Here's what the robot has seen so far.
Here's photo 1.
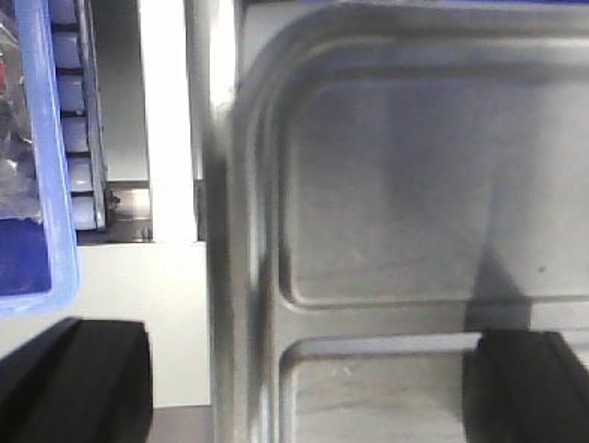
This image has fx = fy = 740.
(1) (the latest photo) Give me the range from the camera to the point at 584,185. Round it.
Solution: approx. 4 in
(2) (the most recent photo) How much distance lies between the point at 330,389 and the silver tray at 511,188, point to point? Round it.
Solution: approx. 2 in
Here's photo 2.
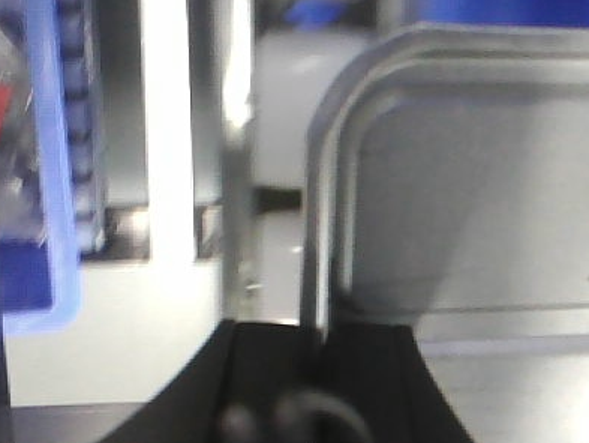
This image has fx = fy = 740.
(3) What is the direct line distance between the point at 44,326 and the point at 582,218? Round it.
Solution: approx. 20 in
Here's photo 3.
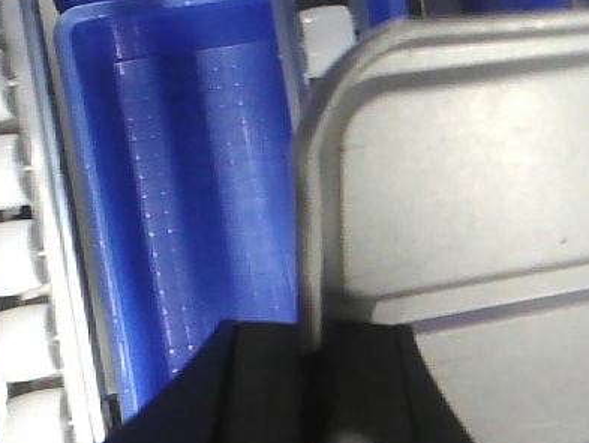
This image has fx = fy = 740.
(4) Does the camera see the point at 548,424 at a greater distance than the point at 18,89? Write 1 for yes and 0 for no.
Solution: 0
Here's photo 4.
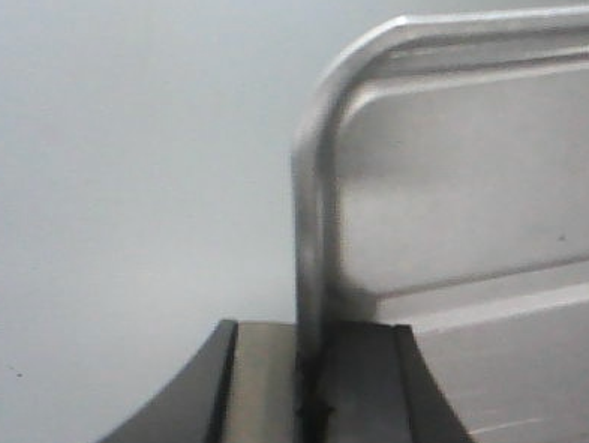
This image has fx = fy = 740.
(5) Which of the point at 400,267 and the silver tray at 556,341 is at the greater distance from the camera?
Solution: the silver tray at 556,341
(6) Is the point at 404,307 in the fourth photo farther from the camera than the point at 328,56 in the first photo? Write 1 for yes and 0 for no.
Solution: 1
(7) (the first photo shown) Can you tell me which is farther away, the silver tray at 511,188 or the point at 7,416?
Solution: the silver tray at 511,188
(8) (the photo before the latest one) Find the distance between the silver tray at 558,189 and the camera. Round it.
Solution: approx. 6 in
